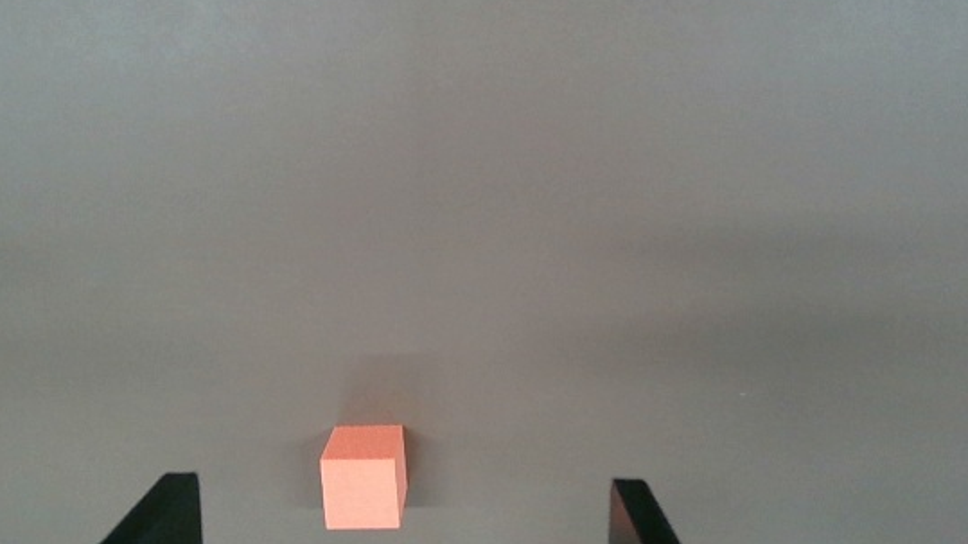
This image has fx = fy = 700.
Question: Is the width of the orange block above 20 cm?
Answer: no

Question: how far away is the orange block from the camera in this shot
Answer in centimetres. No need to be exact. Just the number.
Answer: 55

